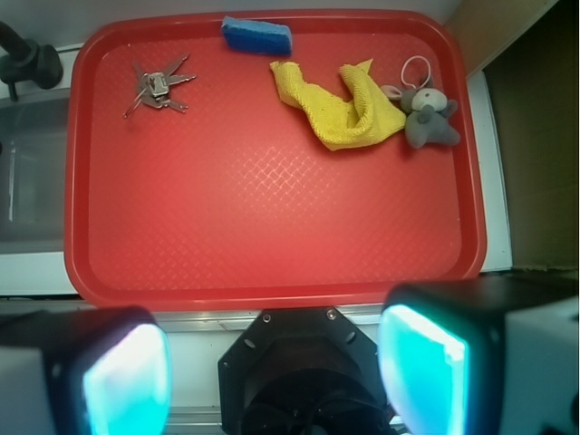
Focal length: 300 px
the red tray near (273, 227) observed depth (cm): 29.8
sensor-to-spot at pixel (166, 188) distance (cm): 30.1
distance from camera to the spot at pixel (507, 17) (cm): 23.1
the spot at pixel (45, 123) z distance from camera (cm): 31.2
depth of the spot at pixel (314, 101) (cm): 28.1
